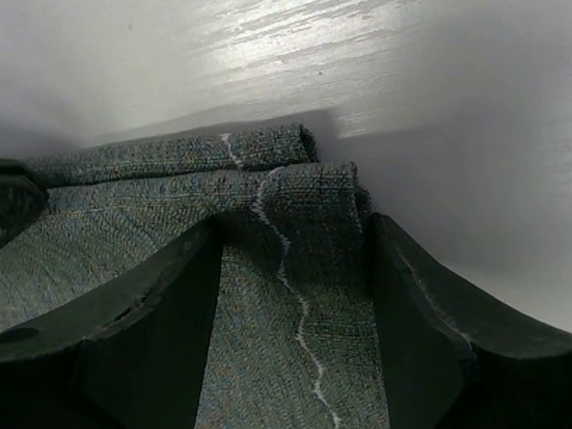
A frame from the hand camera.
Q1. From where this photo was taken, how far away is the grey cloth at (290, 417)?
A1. 18.2 cm

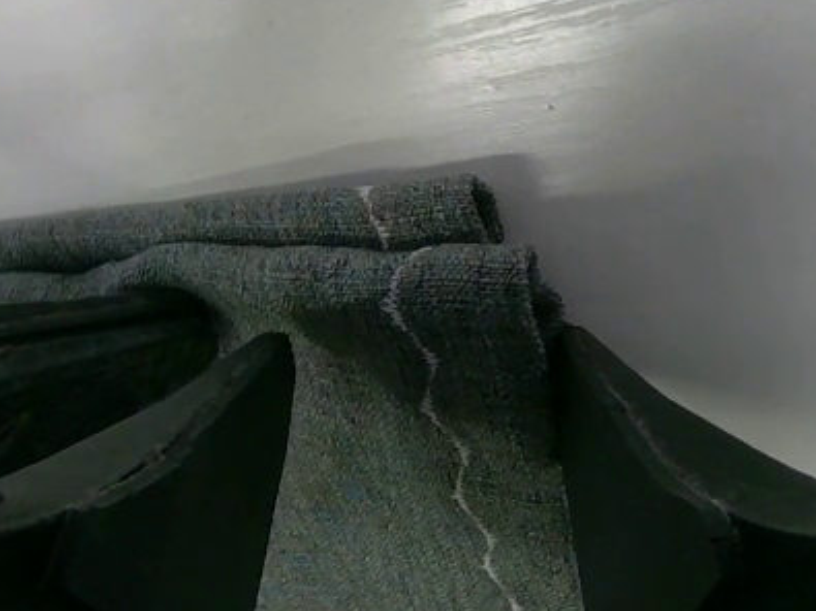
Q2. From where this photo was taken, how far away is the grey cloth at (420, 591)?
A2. 17.5 cm

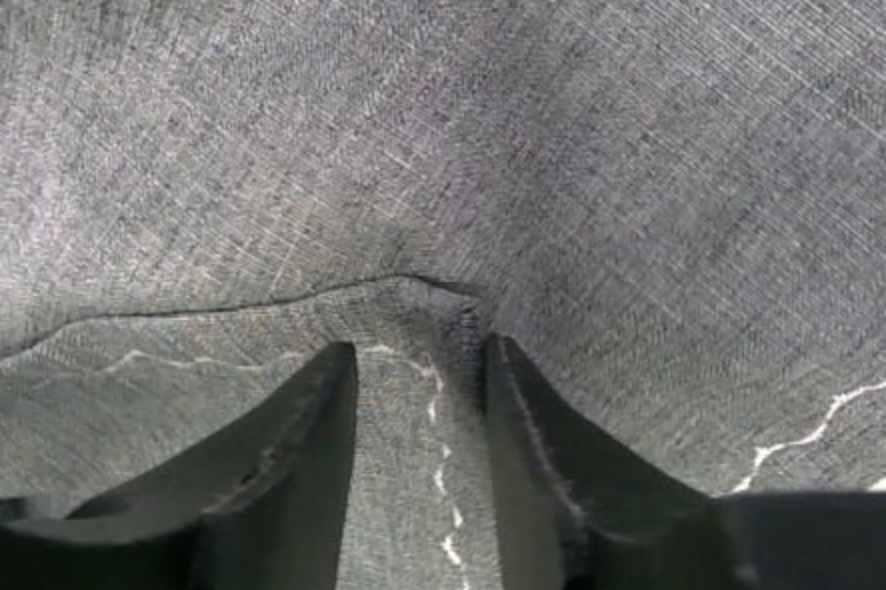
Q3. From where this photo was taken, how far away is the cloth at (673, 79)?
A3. 16.2 cm

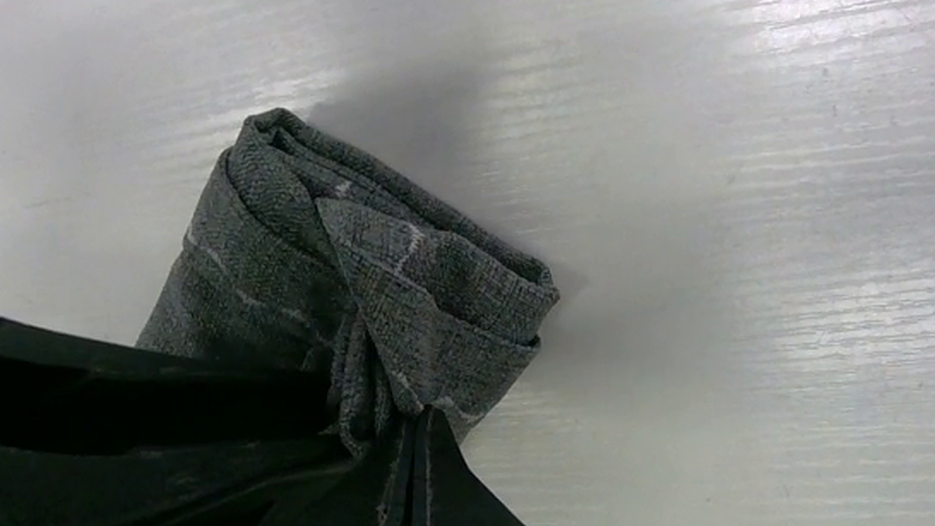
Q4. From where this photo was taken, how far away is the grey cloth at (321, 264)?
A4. 14.8 cm

